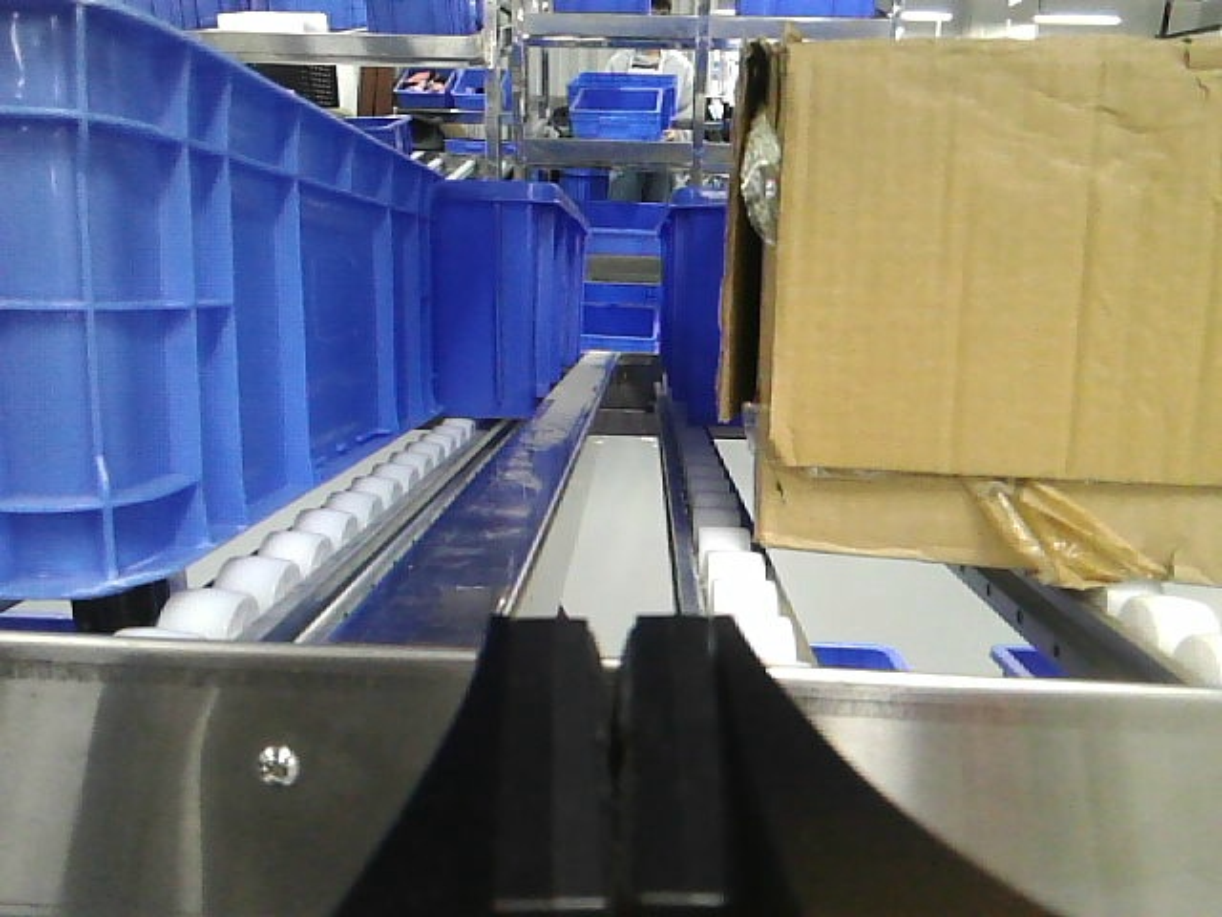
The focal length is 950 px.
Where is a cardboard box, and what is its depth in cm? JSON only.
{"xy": [974, 268], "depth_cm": 32.3}
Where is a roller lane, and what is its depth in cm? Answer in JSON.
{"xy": [327, 526], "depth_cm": 38.3}
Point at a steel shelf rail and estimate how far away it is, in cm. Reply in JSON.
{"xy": [193, 767], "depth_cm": 21.3}
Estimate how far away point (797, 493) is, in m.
0.373
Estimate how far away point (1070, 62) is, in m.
0.351
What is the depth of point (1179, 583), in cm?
37.6
